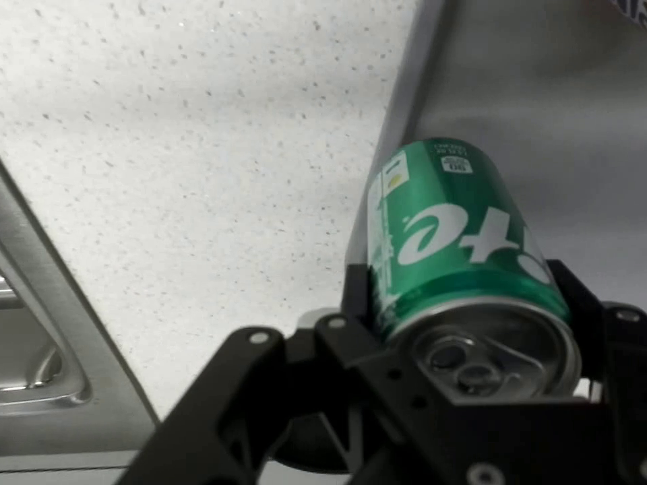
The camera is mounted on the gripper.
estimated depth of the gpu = no gpu visible
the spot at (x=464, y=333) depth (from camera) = 13 cm
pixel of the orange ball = not in view
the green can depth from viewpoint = 14 cm
